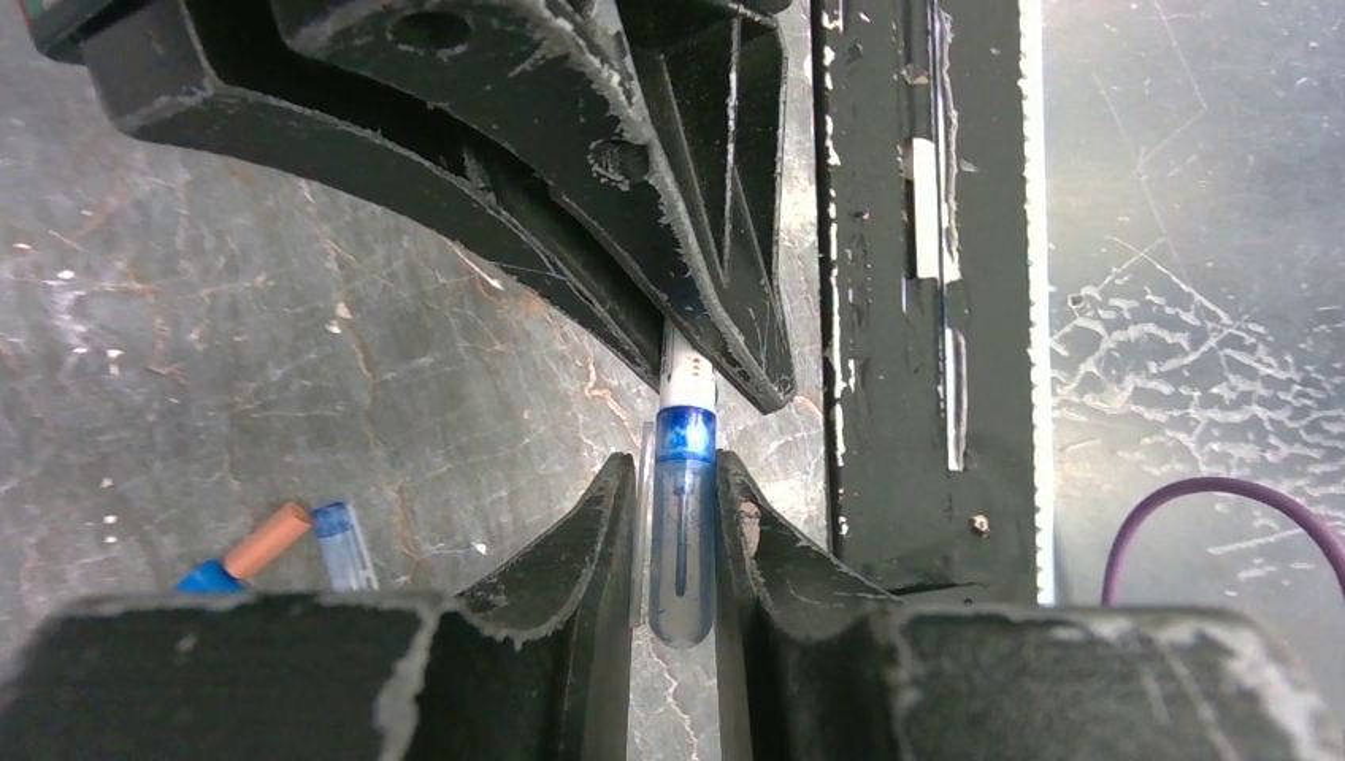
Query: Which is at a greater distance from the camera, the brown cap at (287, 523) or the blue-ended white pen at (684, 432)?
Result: The brown cap
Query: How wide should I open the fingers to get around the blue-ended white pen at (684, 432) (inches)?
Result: 0.4 inches
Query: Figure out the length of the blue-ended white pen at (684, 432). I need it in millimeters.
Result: 56 millimeters
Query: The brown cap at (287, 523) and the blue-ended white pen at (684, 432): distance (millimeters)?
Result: 201 millimeters
